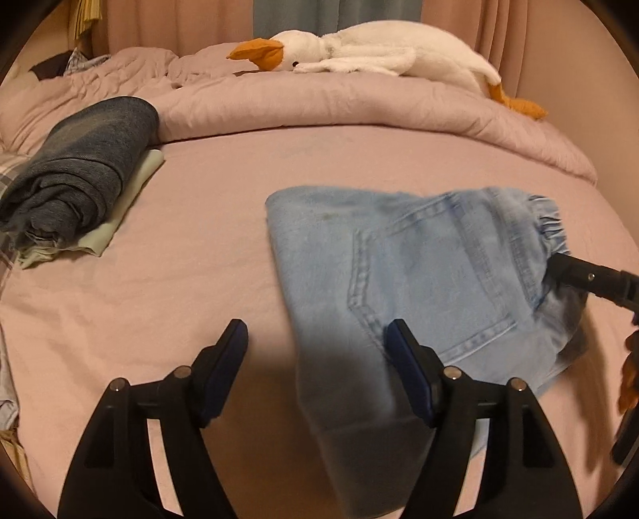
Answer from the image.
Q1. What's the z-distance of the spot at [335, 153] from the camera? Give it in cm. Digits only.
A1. 25.0

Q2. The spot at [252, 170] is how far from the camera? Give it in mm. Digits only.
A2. 228

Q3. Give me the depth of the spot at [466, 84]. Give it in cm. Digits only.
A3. 37.8

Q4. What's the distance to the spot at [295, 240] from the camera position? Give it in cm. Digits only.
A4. 13.7

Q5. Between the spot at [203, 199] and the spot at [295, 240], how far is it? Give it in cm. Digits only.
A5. 12.0

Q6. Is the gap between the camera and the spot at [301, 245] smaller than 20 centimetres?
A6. yes

